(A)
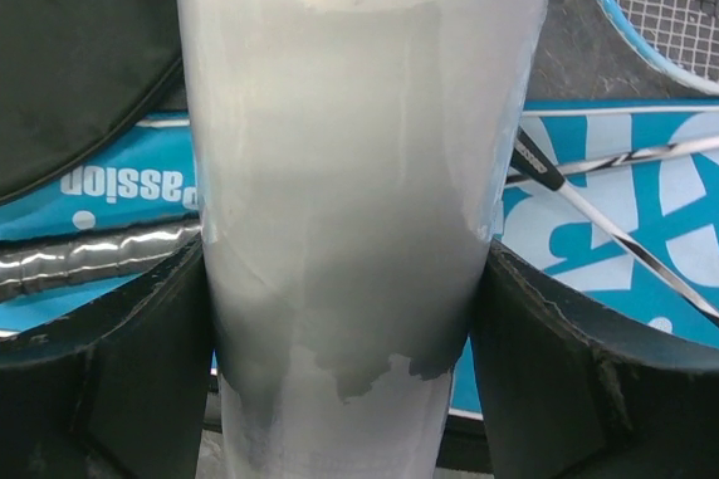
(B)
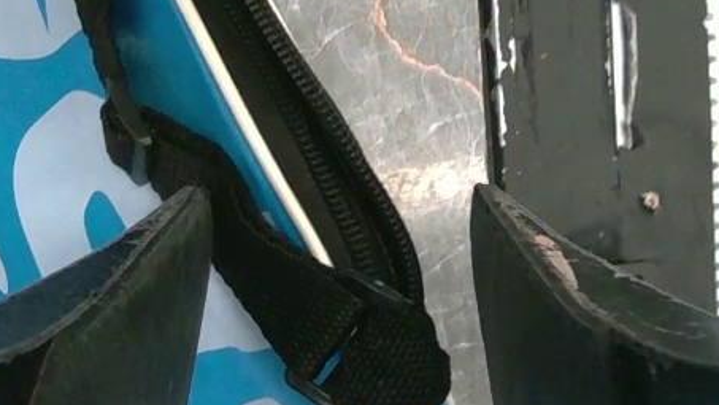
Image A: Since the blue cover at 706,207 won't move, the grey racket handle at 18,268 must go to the right in the image to meet it.
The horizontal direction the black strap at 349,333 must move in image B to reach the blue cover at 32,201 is left.
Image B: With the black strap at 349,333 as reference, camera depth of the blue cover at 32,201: farther.
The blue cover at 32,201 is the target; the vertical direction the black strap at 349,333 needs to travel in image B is up.
